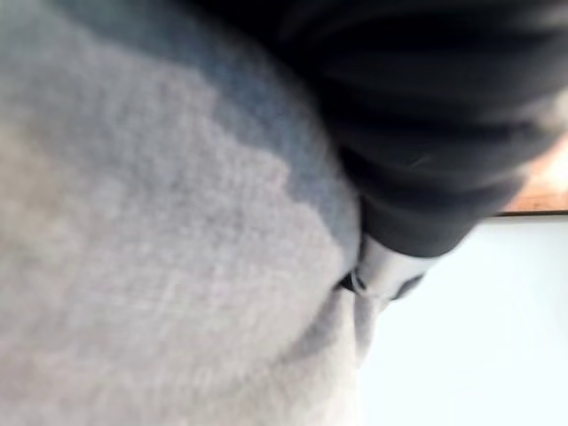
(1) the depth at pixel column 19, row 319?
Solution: 4.0 cm.
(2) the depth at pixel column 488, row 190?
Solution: 6.4 cm.
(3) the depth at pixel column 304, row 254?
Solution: 7.6 cm.
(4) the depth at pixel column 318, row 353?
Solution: 8.1 cm.
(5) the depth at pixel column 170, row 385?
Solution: 6.4 cm.
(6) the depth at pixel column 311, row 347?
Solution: 8.0 cm.
